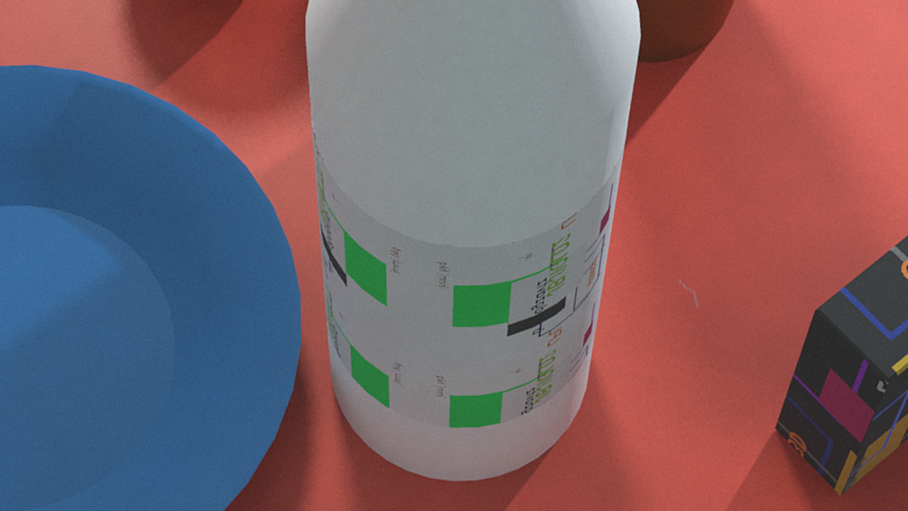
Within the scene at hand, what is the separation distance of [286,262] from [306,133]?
0.199 feet

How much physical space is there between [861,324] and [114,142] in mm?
235

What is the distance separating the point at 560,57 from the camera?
0.535 m

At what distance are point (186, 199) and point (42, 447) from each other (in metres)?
0.085

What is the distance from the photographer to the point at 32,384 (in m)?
0.721

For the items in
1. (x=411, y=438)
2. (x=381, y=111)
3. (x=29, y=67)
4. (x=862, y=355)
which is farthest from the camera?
(x=29, y=67)

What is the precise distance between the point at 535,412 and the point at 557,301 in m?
0.068

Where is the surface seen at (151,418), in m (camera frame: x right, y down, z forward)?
(-0.087, 0.047, 0.717)

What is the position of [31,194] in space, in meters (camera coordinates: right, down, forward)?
(-0.127, -0.018, 0.747)

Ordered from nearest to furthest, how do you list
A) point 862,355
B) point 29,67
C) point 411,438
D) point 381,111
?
point 381,111 < point 862,355 < point 411,438 < point 29,67

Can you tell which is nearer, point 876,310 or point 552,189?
point 552,189

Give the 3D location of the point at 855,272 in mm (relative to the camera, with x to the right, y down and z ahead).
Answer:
(120, 5, 746)

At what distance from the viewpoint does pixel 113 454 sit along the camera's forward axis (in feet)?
2.335

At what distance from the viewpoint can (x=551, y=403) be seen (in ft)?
2.254

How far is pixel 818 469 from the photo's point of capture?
2.343ft

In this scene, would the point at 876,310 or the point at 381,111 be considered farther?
the point at 876,310

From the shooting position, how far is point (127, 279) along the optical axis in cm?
73.7

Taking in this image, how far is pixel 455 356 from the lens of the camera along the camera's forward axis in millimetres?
636

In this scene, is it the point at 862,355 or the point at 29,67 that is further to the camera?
the point at 29,67

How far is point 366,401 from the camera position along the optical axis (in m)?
0.689

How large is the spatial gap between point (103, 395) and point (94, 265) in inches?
1.67

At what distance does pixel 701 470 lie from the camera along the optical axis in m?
0.717

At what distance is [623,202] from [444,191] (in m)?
0.206
